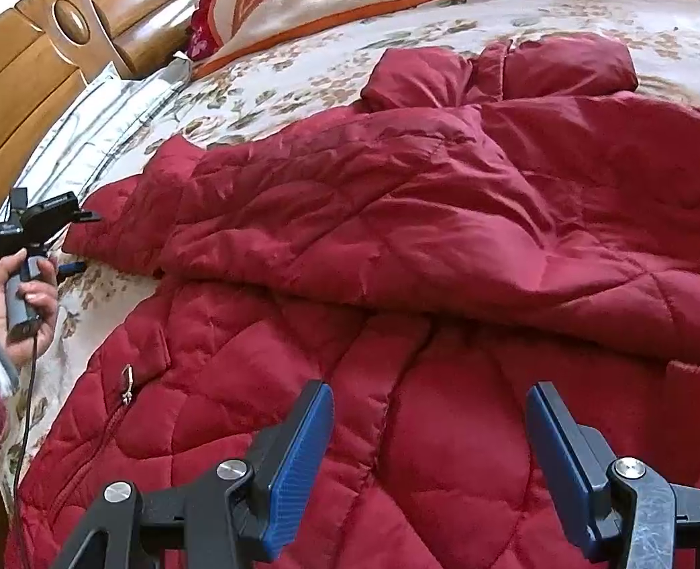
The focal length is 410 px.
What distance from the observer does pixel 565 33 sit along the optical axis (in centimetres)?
38.8

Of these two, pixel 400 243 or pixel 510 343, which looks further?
pixel 400 243

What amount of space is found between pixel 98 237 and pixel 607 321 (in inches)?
21.47

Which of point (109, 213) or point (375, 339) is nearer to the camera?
point (375, 339)

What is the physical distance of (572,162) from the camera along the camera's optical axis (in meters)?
0.196

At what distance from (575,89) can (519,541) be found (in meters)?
0.295

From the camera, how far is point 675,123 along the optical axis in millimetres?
161

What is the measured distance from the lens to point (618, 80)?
0.244m

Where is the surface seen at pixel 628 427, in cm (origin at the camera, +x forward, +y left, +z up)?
(12.2, -10.2, -5.5)

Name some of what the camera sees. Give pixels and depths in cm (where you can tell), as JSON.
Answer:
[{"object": "wooden headboard", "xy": [15, 89]}, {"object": "large red quilted coat", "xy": [484, 291], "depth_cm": 16.4}]

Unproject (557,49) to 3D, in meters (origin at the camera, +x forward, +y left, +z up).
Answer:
(0.265, -0.160, 0.194)

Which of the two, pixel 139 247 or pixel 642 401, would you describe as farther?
pixel 139 247

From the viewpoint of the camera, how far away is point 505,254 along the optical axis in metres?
0.167

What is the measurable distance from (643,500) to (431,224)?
0.156 metres

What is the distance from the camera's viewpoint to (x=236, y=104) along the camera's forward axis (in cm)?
59.7

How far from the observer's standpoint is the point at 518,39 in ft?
1.353

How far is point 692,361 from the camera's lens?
12.0cm

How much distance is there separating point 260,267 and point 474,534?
0.181 meters
